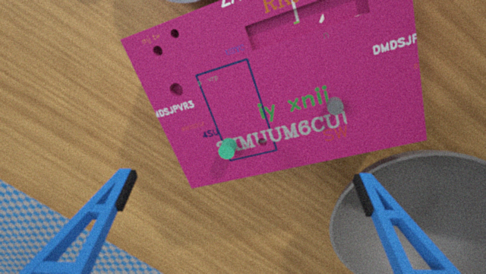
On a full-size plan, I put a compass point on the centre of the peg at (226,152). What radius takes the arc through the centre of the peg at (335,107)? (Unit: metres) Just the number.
0.09
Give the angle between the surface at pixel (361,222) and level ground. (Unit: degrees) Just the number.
38
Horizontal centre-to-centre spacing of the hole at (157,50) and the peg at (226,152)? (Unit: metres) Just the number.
0.09
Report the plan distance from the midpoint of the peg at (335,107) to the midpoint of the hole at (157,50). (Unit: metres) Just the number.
0.14
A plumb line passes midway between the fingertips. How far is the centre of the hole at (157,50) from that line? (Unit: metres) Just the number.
0.09
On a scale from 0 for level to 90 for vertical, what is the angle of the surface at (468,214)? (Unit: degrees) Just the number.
45
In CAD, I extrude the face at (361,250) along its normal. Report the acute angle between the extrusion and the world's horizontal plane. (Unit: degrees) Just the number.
35
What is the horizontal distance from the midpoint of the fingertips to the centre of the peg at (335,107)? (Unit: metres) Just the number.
0.05
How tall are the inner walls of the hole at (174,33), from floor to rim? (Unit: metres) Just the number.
0.01
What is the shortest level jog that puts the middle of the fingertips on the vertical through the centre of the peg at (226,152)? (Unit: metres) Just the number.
0.06
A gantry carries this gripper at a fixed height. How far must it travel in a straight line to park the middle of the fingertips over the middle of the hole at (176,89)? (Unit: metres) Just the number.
0.07
